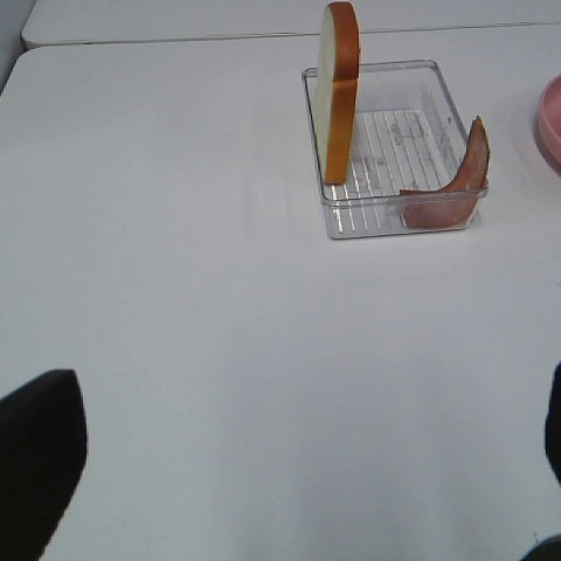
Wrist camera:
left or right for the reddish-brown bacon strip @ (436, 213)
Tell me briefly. Confirmed: right.
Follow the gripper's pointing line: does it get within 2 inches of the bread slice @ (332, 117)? yes
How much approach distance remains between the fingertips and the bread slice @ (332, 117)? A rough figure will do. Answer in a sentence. It's 15 inches.
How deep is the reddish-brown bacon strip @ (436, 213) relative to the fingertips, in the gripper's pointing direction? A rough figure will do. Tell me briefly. Approximately 14 inches.
